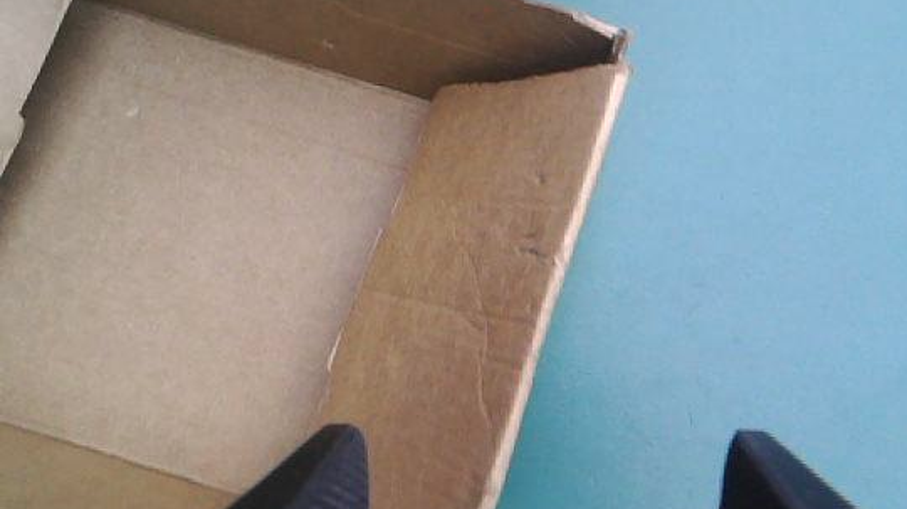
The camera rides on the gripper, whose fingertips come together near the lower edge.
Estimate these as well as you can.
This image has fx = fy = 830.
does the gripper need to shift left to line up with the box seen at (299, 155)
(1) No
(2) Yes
2
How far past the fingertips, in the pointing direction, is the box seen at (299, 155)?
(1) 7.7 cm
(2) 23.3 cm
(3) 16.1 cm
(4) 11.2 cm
2
